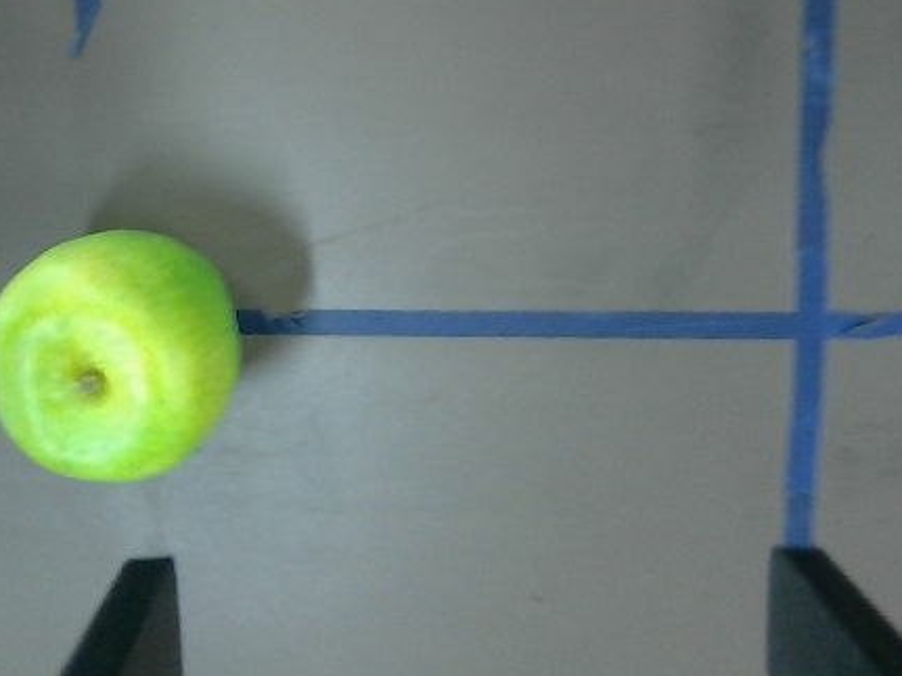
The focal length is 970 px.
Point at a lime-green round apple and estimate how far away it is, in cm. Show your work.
Position in the image: (109, 342)
Edges: (111, 231), (111, 480)
Apparent size = 480 - 231 = 249 px
True size ≈ 8.0 cm
Distance from the camera = focal length × true size / apparent size = 970 × 8.0 / 249 = 31.2 cm
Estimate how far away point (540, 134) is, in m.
0.326
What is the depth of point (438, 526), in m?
0.365
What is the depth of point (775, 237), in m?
0.323
